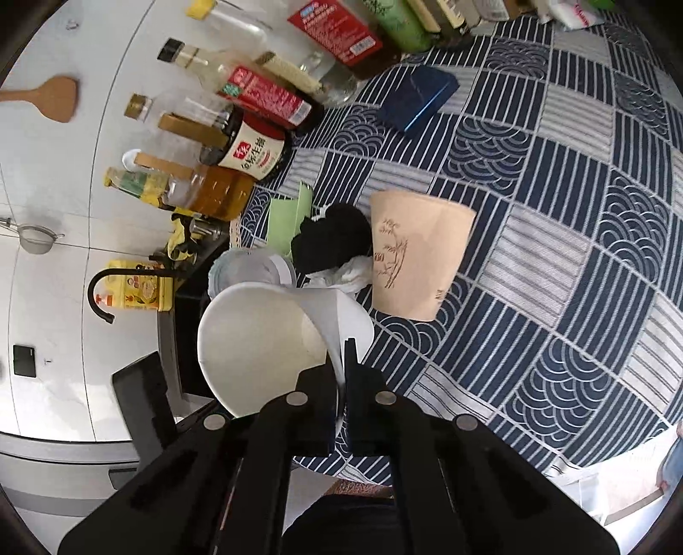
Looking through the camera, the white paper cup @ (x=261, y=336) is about 14cm away.
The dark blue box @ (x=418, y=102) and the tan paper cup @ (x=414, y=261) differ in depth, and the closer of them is the tan paper cup.
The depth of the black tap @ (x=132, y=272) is 55cm.
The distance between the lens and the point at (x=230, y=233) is 45cm.
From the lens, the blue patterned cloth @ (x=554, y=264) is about 14cm away.
